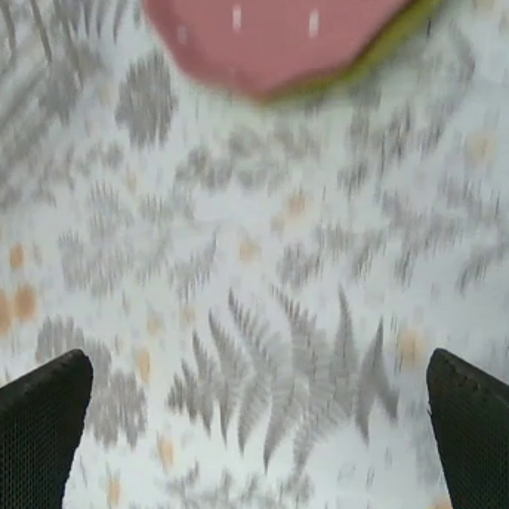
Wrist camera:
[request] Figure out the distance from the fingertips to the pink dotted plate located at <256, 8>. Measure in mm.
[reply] 219 millimeters, roughly.
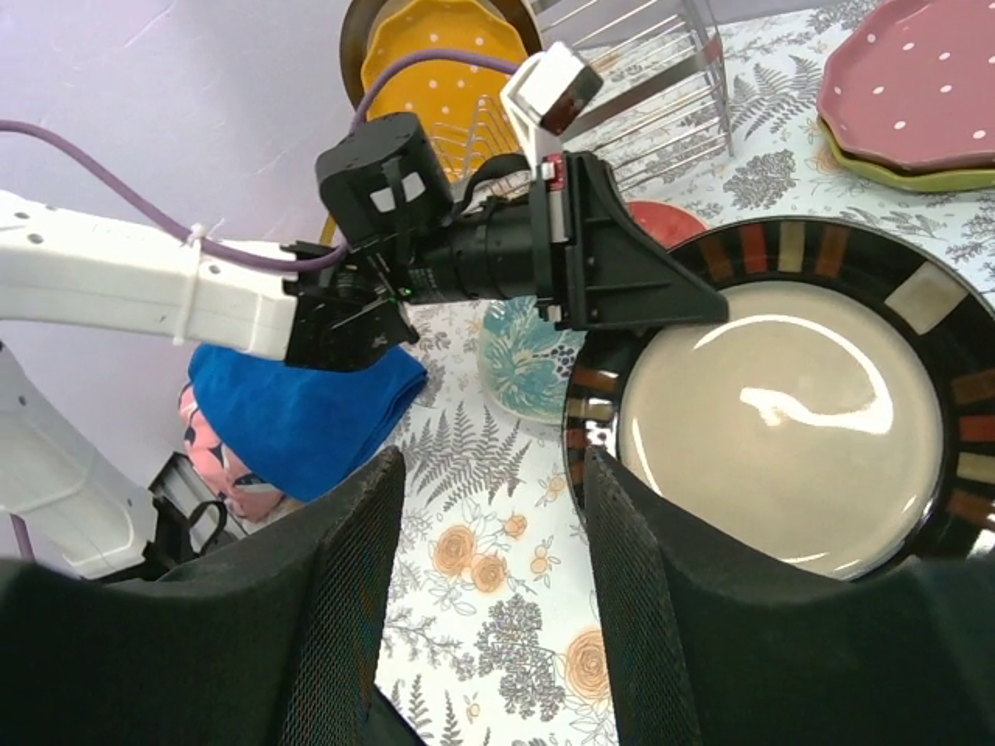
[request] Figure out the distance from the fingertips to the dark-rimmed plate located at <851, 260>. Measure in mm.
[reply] 242 millimeters, roughly.
